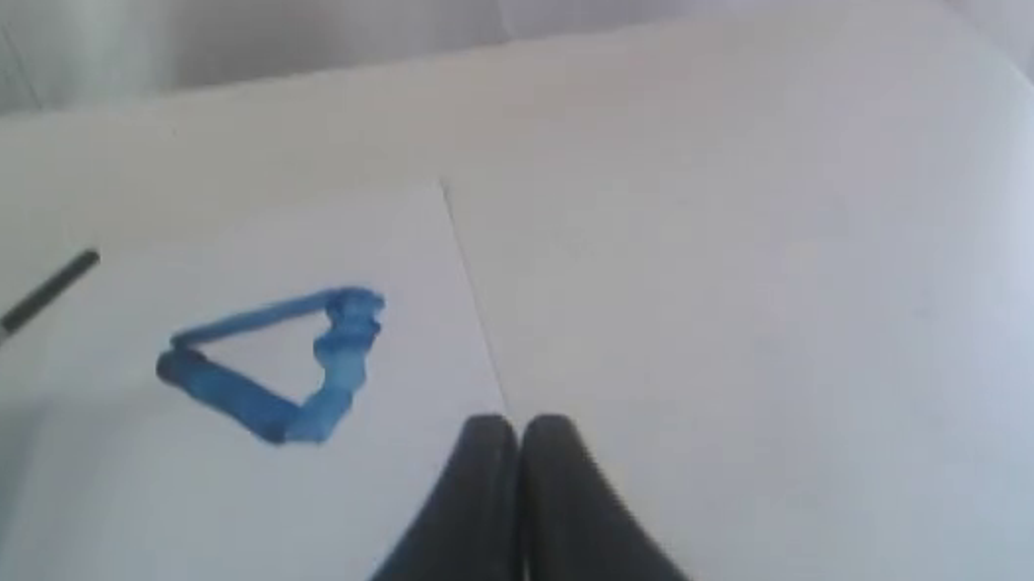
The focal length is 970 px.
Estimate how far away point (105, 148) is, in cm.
67.1
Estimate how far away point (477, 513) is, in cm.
9.2
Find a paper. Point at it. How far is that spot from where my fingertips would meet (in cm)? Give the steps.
Where the fingertips would meet: at (512, 505), depth ≈ 12.0 cm
Paper: at (180, 550), depth ≈ 37.1 cm
Forward = object depth - fingertip depth = 37.1 - 12.0 = 25.1 cm
Right of the fingertips ≈ -12.3 cm
Down from the fingertips ≈ 8.7 cm
Distance = sqrt(forward^2 + right^2 + down^2) = sqrt(25.1^2 + (-12.3)^2 + 8.7^2) = 29.3 cm
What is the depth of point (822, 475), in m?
0.355
